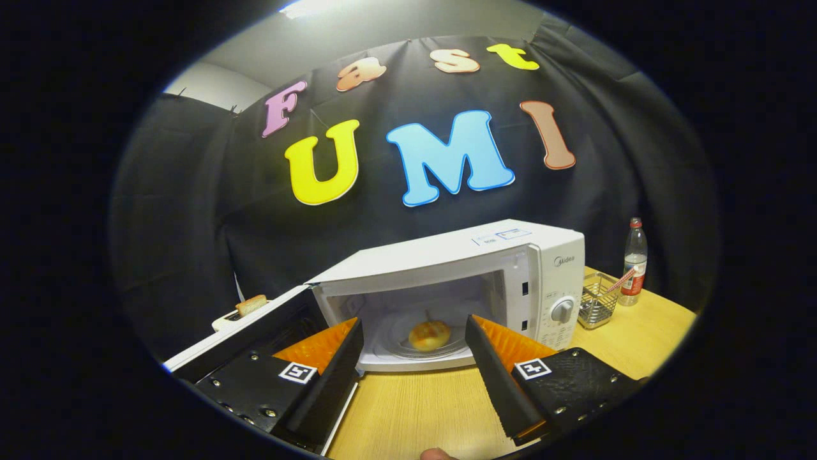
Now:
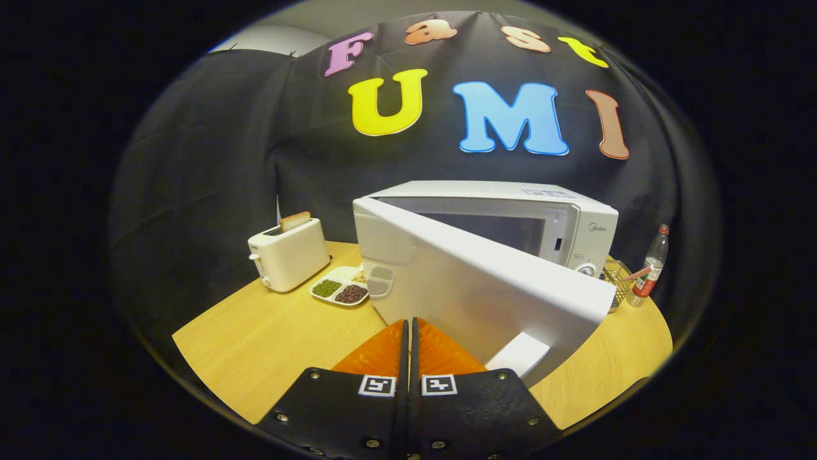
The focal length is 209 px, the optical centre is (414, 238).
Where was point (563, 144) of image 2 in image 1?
[508, 171]
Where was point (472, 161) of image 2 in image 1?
[418, 215]
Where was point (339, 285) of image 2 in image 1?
hidden
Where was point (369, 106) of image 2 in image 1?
[306, 171]
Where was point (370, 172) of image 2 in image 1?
[319, 243]
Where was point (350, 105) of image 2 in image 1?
[288, 171]
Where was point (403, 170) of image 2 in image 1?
[351, 236]
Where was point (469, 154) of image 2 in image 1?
[414, 208]
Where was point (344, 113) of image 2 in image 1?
[284, 180]
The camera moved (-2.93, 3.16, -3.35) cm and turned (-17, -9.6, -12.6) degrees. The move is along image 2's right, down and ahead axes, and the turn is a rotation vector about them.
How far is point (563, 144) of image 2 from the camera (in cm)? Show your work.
Match in image 1: (508, 171)
Lens distortion: too large to triangulate
Depth ≈ 45.1 cm
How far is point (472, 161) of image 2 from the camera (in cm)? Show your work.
Match in image 1: (418, 215)
Lens distortion: too large to triangulate
Depth ≈ 59.4 cm
